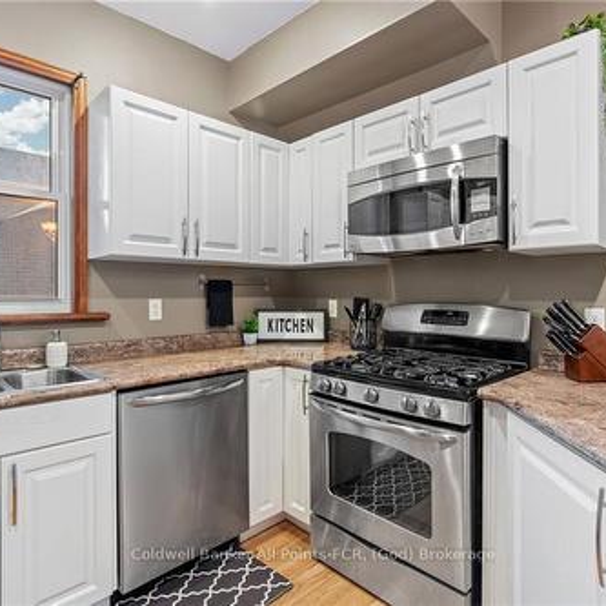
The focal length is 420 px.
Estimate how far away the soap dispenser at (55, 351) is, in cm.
196.1
